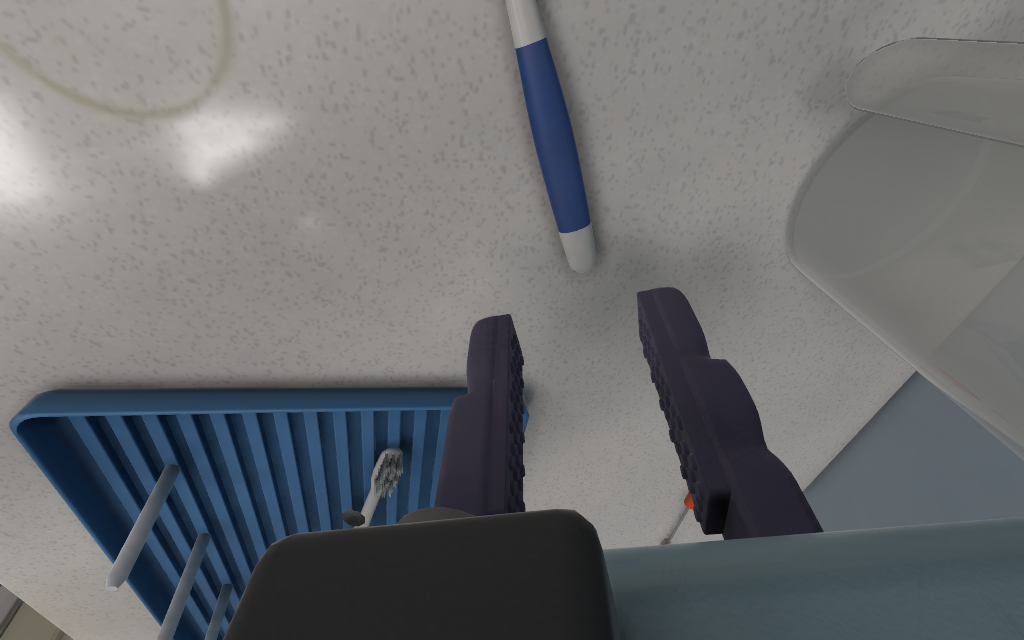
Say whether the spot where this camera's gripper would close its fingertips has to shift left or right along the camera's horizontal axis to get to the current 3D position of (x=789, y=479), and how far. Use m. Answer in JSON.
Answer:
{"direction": "right", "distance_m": 0.041}

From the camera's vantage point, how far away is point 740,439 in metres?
0.072

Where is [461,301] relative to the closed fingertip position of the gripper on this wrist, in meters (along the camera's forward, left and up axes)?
(0.084, 0.026, 0.013)

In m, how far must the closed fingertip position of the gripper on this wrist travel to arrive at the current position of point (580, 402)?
0.158

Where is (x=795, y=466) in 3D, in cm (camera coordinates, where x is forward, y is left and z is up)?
(37.1, -25.0, -12.9)

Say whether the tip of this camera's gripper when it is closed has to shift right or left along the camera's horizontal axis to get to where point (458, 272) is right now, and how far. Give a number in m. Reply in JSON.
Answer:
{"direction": "left", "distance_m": 0.026}

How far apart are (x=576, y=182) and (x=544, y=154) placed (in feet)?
0.056

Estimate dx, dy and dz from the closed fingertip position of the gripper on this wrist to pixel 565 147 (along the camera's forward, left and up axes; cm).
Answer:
(3.8, -1.8, 6.8)

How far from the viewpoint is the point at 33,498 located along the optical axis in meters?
0.228

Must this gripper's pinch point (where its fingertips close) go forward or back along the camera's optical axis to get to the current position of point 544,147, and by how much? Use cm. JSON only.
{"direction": "forward", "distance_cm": 3.8}

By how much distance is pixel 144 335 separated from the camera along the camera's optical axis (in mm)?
183

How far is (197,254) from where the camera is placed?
0.545ft

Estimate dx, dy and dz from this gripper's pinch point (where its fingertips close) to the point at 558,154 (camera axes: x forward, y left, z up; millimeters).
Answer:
(39, -15, 66)

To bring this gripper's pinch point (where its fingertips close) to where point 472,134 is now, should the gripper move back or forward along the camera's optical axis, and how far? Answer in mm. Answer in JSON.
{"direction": "forward", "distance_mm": 39}

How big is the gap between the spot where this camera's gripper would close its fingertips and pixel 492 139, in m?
0.084

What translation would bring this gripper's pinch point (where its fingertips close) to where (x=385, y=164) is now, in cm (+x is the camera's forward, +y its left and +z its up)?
(4.0, 5.0, 6.3)

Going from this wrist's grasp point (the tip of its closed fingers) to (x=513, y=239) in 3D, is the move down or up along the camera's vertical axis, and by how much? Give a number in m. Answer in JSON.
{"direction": "up", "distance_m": 0.040}

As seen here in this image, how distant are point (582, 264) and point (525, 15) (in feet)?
0.316

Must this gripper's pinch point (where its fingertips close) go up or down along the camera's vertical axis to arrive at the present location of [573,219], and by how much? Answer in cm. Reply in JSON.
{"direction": "up", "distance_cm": 4.6}
